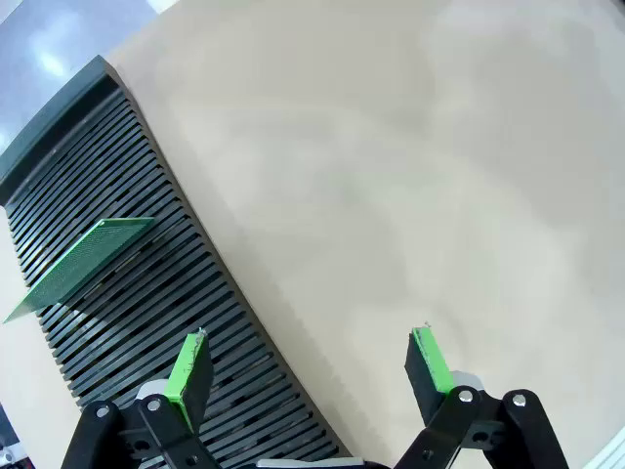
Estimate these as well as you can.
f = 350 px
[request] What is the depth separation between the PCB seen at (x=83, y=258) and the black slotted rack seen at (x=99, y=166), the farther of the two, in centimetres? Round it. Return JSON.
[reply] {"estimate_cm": 5}
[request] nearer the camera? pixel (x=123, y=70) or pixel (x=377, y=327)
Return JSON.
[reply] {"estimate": "pixel (x=377, y=327)"}
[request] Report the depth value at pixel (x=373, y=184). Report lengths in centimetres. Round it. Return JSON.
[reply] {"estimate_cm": 25}
